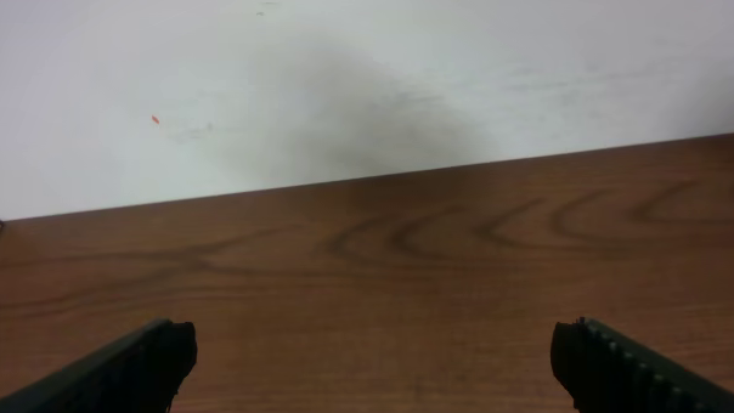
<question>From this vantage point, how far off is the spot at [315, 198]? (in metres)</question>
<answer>0.573 m</answer>
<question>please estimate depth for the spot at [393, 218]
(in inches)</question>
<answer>21.3 in</answer>
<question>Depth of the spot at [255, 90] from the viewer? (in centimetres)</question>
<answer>42.1 cm</answer>
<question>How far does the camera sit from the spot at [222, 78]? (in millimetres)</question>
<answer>404 mm</answer>
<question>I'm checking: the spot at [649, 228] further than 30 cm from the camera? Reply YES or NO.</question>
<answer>YES</answer>
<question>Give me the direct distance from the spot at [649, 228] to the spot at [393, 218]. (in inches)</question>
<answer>12.9 in</answer>
